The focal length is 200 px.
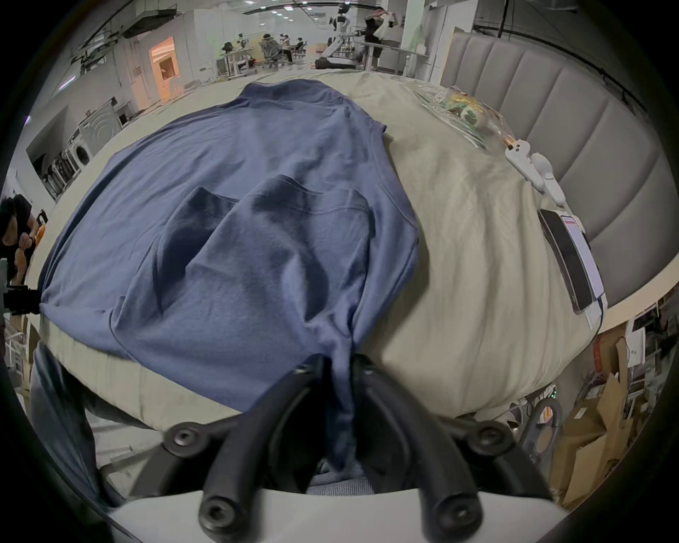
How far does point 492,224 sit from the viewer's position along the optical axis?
173mm

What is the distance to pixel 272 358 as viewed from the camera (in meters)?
0.106

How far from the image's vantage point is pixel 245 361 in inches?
4.07

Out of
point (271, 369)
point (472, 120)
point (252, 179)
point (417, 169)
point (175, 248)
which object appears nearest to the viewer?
point (271, 369)

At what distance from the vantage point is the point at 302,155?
0.656 ft

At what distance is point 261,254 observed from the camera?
0.433ft

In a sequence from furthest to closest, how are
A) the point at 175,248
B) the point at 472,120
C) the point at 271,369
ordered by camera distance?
the point at 472,120
the point at 175,248
the point at 271,369

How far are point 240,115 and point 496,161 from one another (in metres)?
0.480

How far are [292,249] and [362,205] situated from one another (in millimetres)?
67

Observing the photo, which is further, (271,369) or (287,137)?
(287,137)

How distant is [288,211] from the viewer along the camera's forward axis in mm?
152

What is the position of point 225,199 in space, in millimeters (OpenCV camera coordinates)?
(-105, -66, 157)

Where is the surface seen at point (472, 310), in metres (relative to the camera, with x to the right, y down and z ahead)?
(0.101, 0.029, 0.130)

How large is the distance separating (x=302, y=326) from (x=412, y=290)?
0.078m

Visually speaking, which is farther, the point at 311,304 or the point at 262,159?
the point at 262,159

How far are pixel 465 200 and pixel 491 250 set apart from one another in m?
0.066

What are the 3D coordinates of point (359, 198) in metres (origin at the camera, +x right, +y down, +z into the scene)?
(0.016, -0.061, 0.160)

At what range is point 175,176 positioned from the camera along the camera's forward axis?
0.183m

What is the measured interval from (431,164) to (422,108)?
279 millimetres

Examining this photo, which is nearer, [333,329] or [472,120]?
[333,329]

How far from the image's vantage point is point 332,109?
279 mm

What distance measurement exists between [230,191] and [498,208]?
303 millimetres

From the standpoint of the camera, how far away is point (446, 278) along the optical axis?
141 millimetres
